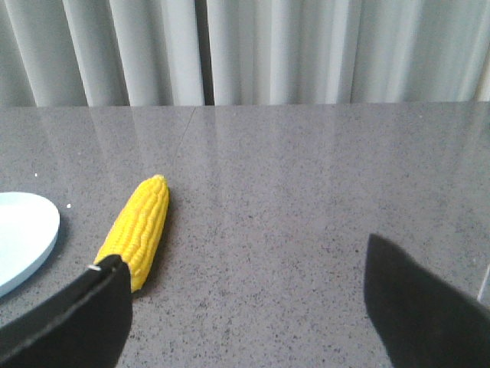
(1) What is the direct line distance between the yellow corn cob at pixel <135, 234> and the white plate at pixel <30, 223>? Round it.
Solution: approx 17 cm
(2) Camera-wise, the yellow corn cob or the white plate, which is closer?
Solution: The yellow corn cob is the nearer one.
